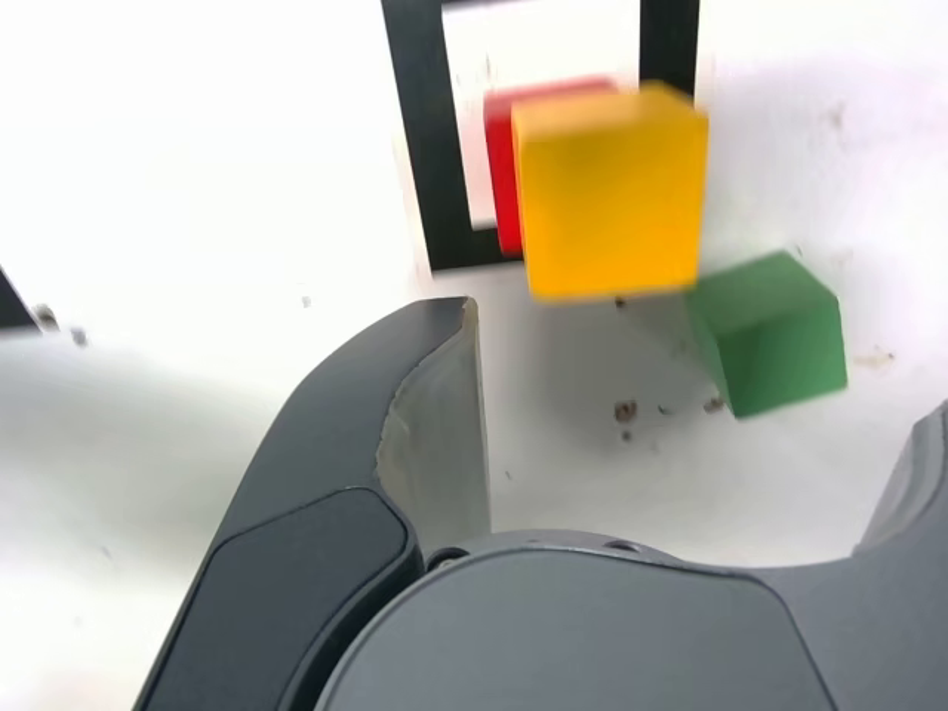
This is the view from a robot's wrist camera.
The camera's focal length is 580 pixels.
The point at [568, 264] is 8.2 cm above the table.
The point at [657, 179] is 8.4 cm above the table.
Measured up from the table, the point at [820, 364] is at 4.4 cm.
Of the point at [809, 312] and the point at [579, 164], the point at [579, 164] is higher.
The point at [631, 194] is 8.4 cm above the table.
